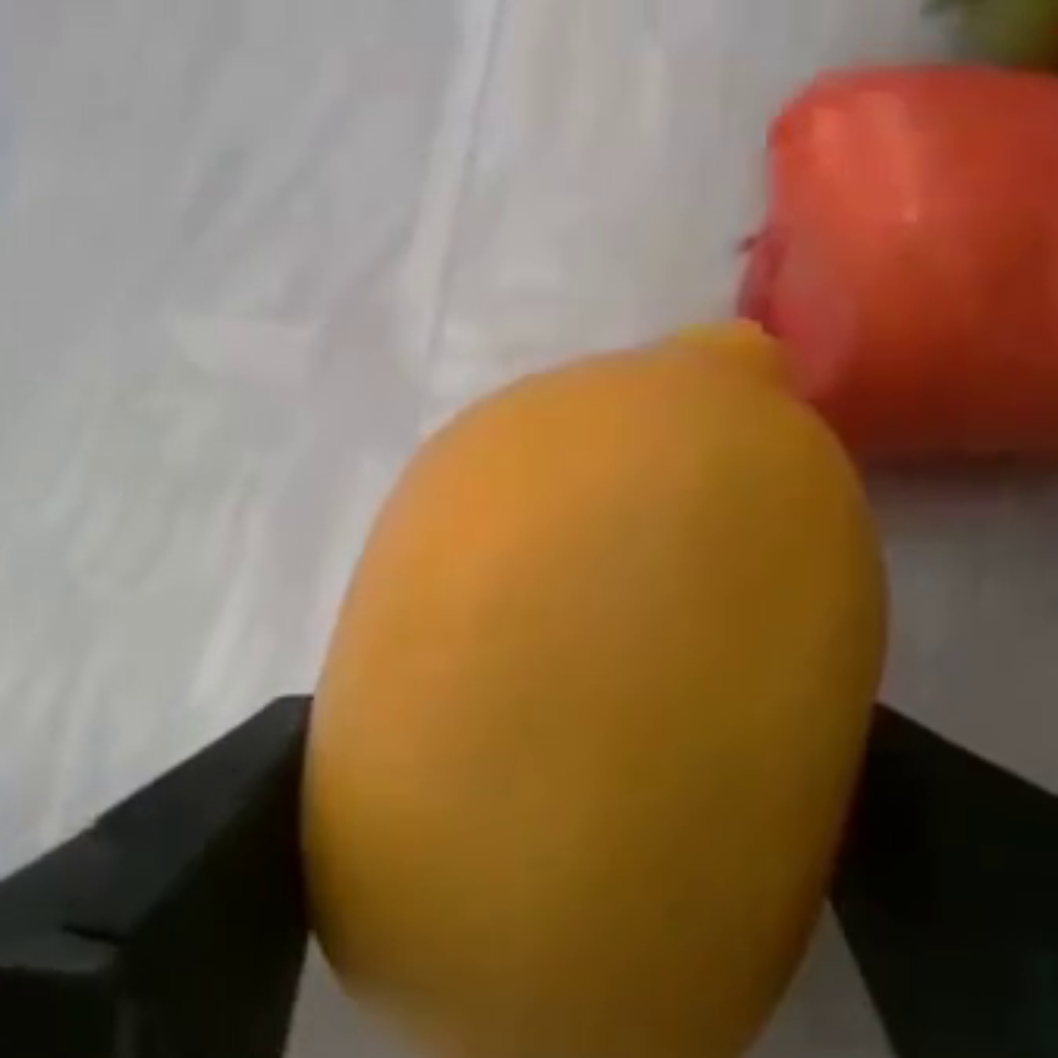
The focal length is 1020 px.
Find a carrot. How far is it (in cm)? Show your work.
Location: (977, 280)
Endpoints: (1015, 73), (1026, 453)
Size in pixels = sqrt((1026 - 1015)^2 + (453 - 73)^2) = 380 px
Real size: about 3.9 cm
Depth = focal length * real size / size in pixels = 1020 * 3.9 / 380 = 10.5 cm
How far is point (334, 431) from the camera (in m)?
0.134
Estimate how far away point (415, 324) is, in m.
0.136
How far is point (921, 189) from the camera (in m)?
0.098
